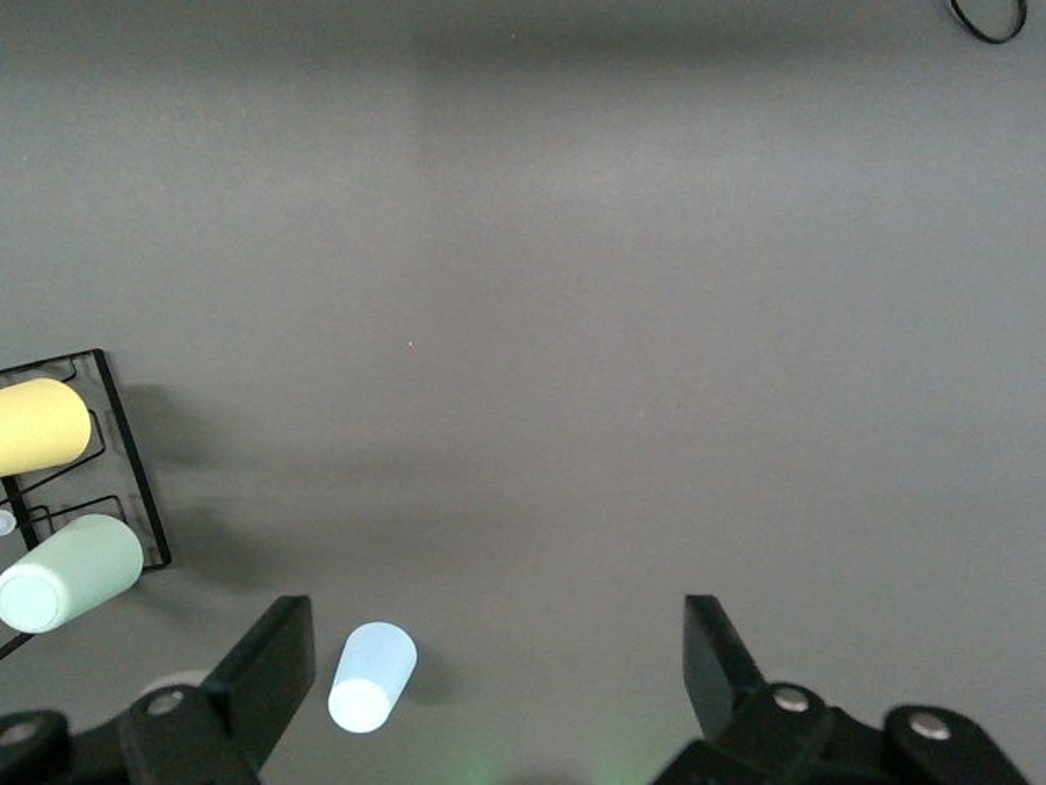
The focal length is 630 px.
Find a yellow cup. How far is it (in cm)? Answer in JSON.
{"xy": [41, 422], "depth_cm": 49.6}
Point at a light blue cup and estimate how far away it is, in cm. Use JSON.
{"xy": [373, 677], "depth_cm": 58.3}
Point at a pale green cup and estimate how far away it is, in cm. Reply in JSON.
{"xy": [74, 573], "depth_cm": 49.2}
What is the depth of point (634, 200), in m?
0.56
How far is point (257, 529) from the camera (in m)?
0.63
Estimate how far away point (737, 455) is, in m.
0.61
